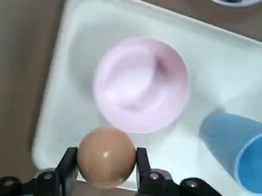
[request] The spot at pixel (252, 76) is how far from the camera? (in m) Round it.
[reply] 0.32 meters
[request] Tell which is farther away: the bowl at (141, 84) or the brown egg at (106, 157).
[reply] the bowl
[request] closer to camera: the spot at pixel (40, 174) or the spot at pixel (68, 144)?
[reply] the spot at pixel (40, 174)
